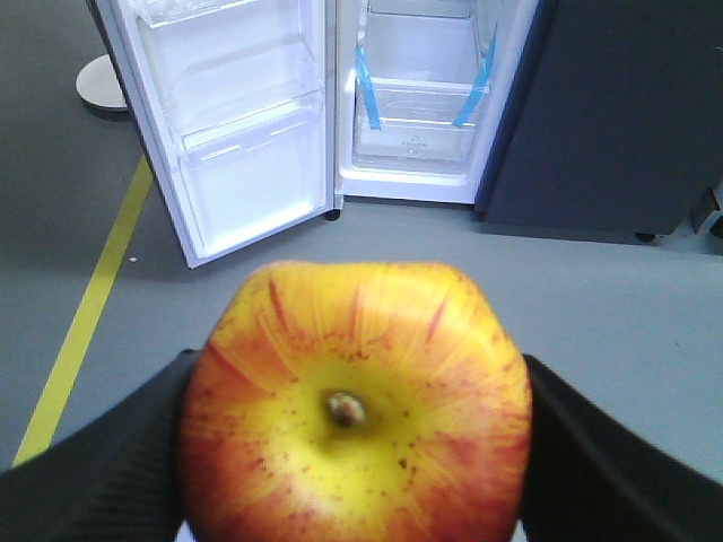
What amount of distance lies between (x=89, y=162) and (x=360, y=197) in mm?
745

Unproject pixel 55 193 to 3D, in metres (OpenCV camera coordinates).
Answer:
(-0.791, -0.158, 1.460)

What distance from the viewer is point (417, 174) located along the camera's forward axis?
4.680ft

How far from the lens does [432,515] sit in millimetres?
90

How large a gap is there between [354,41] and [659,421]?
1005 mm

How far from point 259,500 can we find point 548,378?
2.24 inches

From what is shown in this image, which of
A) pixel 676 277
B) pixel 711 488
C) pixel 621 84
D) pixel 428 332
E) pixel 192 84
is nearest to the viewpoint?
pixel 711 488

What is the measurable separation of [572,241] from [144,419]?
146.1 cm

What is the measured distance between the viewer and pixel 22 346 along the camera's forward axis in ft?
3.94

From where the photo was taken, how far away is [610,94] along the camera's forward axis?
1.07 metres

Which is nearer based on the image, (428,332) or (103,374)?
(428,332)

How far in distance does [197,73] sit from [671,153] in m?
0.96

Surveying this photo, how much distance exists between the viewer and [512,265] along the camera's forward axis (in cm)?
137.3

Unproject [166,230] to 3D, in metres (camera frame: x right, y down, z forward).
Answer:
(-0.485, -0.058, 1.400)

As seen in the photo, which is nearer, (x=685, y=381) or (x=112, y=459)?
(x=112, y=459)

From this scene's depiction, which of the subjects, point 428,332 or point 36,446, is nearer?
point 428,332

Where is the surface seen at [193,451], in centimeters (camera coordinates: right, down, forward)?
(-2.8, 3.3, 9.5)

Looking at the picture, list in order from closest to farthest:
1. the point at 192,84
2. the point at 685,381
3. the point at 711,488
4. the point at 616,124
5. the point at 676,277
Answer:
the point at 711,488, the point at 192,84, the point at 616,124, the point at 685,381, the point at 676,277

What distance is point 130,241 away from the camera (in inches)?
54.15

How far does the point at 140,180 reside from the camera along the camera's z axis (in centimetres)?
149.5

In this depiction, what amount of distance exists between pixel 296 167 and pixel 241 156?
0.15 meters

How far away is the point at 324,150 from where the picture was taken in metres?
1.22

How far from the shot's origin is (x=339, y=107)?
46.71 inches
